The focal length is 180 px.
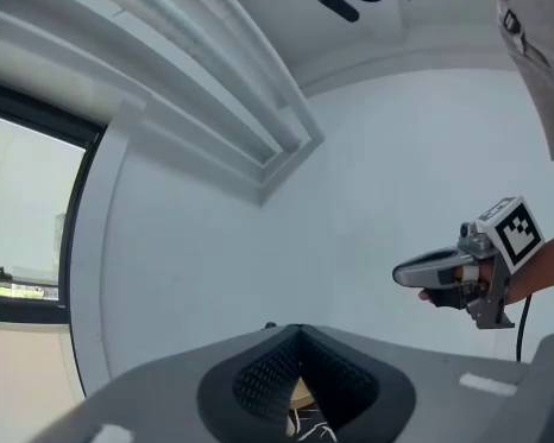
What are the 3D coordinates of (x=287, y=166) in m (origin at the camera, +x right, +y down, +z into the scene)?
(0.069, -0.401, 1.294)

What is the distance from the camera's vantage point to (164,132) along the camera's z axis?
76.9cm

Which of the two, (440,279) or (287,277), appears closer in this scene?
(440,279)

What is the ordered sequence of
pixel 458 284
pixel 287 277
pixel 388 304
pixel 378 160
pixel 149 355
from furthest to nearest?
1. pixel 287 277
2. pixel 378 160
3. pixel 388 304
4. pixel 149 355
5. pixel 458 284

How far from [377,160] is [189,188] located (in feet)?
3.425

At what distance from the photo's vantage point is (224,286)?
3.212 ft

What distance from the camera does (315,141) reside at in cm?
120.3

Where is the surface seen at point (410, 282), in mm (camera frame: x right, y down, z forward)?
(173, 77, 188)

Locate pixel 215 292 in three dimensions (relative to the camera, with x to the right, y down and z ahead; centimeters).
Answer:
(-34.3, 38.6, 92.8)

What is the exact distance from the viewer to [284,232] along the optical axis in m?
1.199

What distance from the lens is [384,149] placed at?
36.48 inches

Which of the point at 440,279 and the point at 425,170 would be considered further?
the point at 425,170

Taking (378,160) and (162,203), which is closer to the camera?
(162,203)

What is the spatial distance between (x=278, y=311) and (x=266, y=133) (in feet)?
4.000

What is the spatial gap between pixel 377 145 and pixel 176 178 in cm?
111.9

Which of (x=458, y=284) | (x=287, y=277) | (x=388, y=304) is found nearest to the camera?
(x=458, y=284)

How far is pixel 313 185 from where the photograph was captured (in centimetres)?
114.6

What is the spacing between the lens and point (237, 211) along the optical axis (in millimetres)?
1143

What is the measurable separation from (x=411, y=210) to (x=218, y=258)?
108.5cm

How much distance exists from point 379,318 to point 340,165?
36.67 inches

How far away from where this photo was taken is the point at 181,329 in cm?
72.2

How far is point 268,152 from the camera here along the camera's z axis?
1358 mm

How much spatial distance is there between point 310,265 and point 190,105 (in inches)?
45.66
